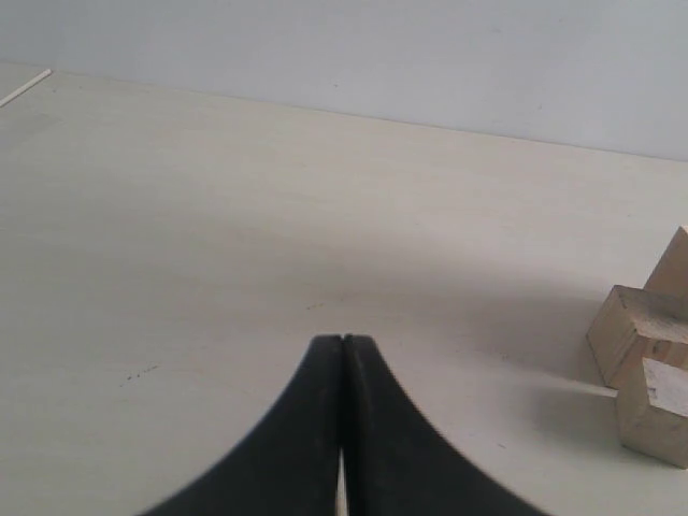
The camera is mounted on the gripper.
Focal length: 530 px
Question: How far sideways must you move the gripper to be aligned with the small cube @ (653, 395), in inches?
Answer: right: 6.8

Question: Tool tip moves 10 in along its heading. Still short of the small cube @ (653, 395) afterwards?
Answer: Nope.

Question: On the wrist camera, does the arm need to shift up or down to be pointed dead at the small cube @ (653, 395)?
Answer: down

